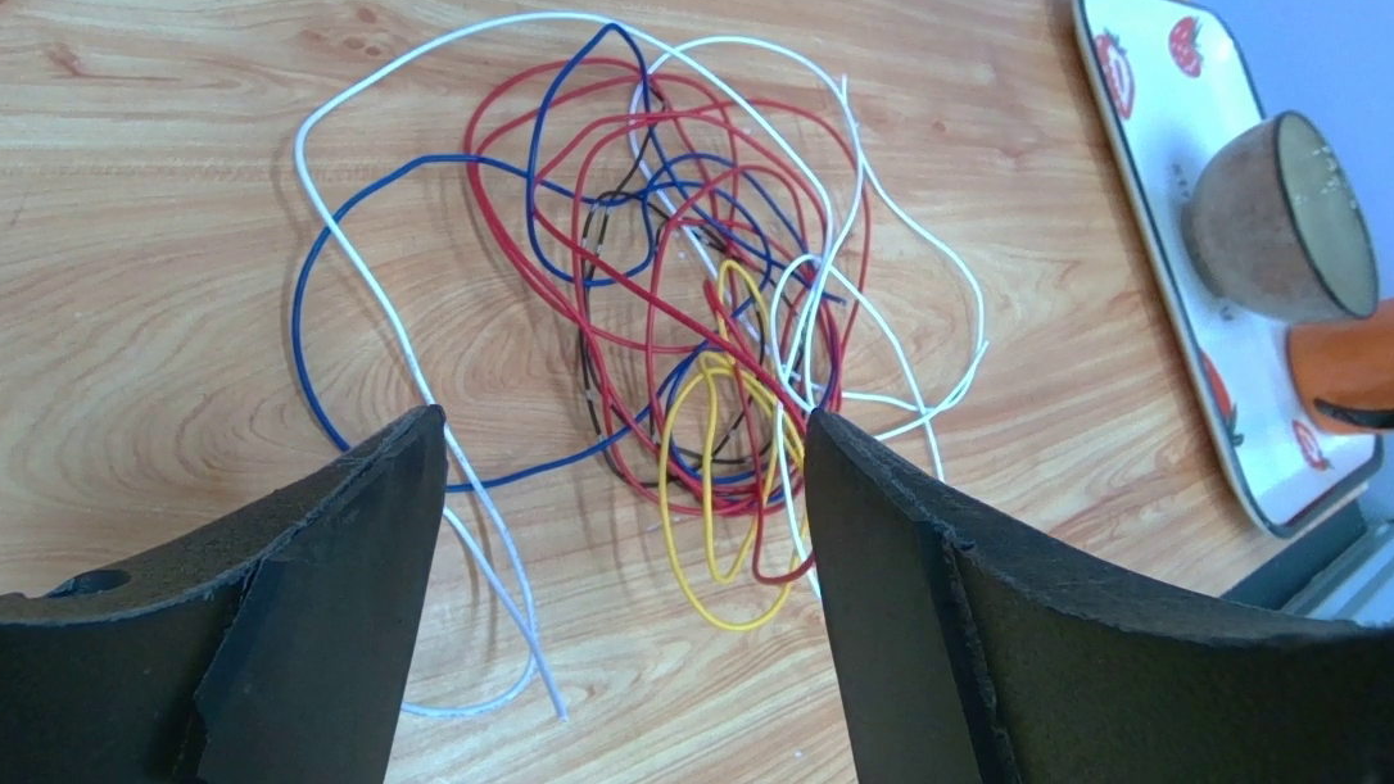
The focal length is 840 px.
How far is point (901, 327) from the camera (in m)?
0.342
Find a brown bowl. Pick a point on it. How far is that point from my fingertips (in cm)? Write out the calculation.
Where the fingertips would meet: at (623, 436), depth ≈ 14.9 cm
Brown bowl: at (1280, 216), depth ≈ 45.4 cm
Forward = object depth - fingertip depth = 45.4 - 14.9 = 30.5 cm
Right of the fingertips ≈ 36.0 cm
Down from the fingertips ≈ -8.2 cm
Total distance = √(forward² + right² + down²) = √(30.5² + 36.0² + (-8.2)²) = 47.9 cm
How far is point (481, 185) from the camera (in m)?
0.242
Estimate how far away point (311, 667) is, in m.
0.086
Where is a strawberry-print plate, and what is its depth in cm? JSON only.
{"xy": [1154, 93], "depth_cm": 55.7}
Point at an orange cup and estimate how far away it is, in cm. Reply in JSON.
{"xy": [1368, 359], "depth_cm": 52.7}
